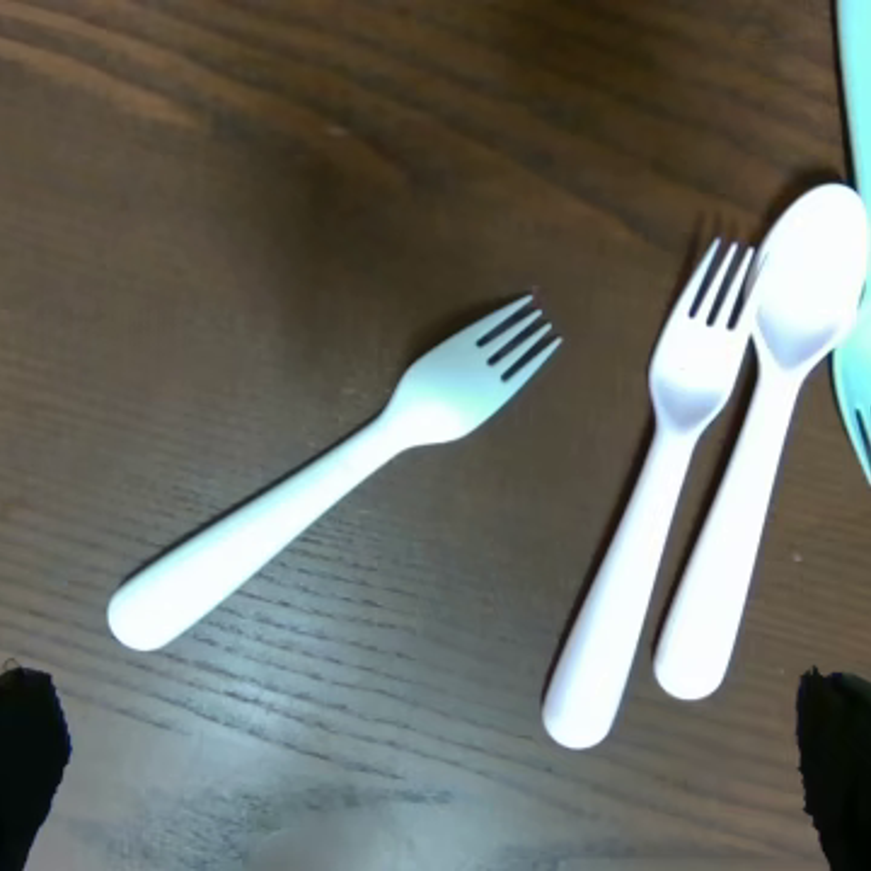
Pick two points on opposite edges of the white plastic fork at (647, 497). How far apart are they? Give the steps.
True span ≈ 16.3 cm
Endpoints: (559, 744), (737, 248)
Span in pixels = sqrt((737 - 559)^2 + (744 - 248)^2) = 527 px
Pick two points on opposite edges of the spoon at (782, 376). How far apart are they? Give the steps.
True span ≈ 16.0 cm
Endpoints: (699, 698), (832, 185)
Span in pixels = sqrt((832 - 699)^2 + (698 - 185)^2) = 530 px
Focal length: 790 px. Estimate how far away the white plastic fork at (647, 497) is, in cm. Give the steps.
Depth = focal length * true span / span in pixels = 790 * 16.3 / 527 = 24.4 cm
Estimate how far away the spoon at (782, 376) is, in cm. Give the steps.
Depth = focal length * true span / span in pixels = 790 * 16.0 / 530 = 23.8 cm
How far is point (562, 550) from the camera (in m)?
0.244
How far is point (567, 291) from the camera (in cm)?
23.6
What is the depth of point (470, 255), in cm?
23.4
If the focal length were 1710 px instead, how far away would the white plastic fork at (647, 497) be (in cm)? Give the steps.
Depth = focal length * true span / span in pixels = 1710 * 16.3 / 527 = 52.9 cm
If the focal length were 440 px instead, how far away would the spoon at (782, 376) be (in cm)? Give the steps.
Depth = focal length * true span / span in pixels = 440 * 16.0 / 530 = 13.3 cm
